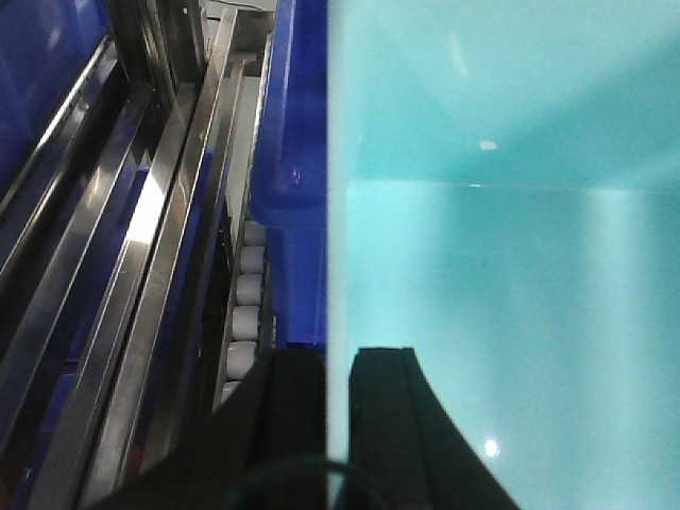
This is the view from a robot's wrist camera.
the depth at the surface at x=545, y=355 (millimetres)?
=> 208 mm.
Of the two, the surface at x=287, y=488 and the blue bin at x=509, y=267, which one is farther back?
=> The blue bin at x=509, y=267.
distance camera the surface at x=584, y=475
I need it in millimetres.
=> 200 mm.
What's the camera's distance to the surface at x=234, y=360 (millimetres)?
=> 437 mm.
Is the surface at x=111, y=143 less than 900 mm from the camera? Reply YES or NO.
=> YES.
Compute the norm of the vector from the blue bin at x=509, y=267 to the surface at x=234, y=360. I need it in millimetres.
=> 281 mm.
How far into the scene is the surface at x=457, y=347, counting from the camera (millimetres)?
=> 211 mm.
